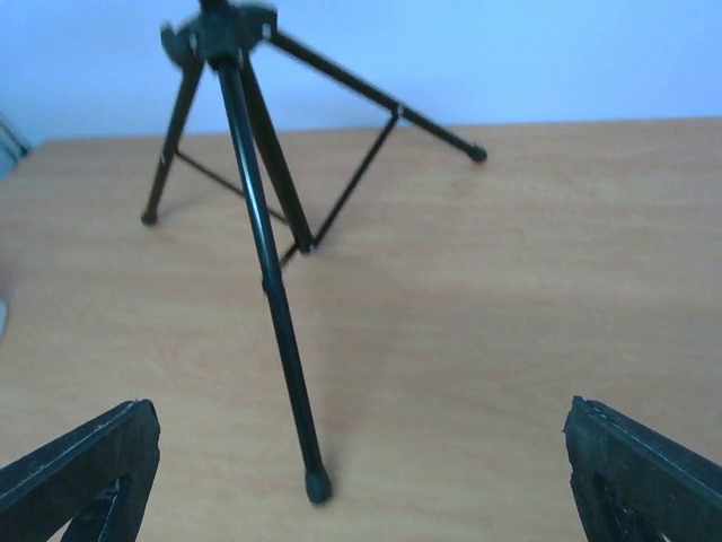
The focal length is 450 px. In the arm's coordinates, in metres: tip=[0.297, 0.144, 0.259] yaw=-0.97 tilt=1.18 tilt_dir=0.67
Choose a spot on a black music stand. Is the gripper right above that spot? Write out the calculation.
Black music stand: pixel (219, 38)
Where the gripper would land: below the picture
Gap right in the picture ≈ -0.088 m
Gap up in the picture ≈ 0.245 m
Picture right, in the arm's axes = (cos(yaw), sin(yaw)) = (cos(-0.97), sin(-0.97)) = (0.565, -0.825)
Picture up, in the arm's axes = (-sin(yaw), cos(yaw)) = (0.825, 0.565)
Move = gap right · picture right + gap up · picture up = -0.088 · (0.565, -0.825) + 0.245 · (0.825, 0.565) = (0.152, 0.211) m
Target = tip + move = (0.297, 0.144) + (0.152, 0.211) = (0.449, 0.355) m
Distance to move = √(0.152² + 0.211²) = 0.260 m
Lined up (within 0.02 m)? 0.260 ≥ 0.02, so no
